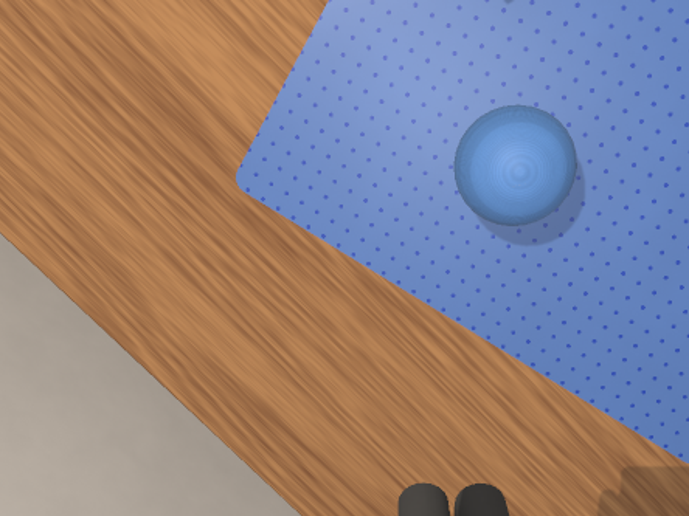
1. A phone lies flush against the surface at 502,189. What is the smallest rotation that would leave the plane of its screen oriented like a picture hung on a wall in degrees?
67
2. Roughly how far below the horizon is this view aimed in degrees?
75
